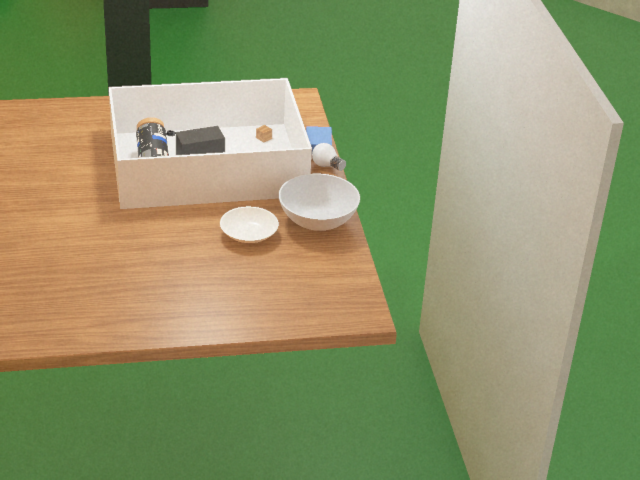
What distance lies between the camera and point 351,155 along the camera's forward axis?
14.493 ft

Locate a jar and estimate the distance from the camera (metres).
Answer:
(151, 138), 2.760 metres

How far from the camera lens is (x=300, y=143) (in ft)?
9.138

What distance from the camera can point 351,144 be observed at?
4475mm

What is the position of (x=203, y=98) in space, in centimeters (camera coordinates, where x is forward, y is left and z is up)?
(290.5, 26.2, 31.8)

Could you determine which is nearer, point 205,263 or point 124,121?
point 205,263

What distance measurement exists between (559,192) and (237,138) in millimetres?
802

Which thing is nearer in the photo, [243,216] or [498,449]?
[243,216]

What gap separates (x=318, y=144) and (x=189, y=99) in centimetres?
30.9

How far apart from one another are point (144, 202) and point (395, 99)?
220.1 centimetres

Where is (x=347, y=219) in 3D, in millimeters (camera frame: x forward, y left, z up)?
(2627, -56, 42)

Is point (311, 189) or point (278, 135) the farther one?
point (278, 135)

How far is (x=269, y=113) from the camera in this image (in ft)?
9.714

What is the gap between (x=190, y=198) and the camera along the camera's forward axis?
270.0cm

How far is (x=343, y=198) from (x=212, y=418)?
35.81 inches

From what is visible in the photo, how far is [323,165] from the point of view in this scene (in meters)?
2.832

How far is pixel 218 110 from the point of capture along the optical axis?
2931 mm

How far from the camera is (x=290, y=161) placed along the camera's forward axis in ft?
8.836
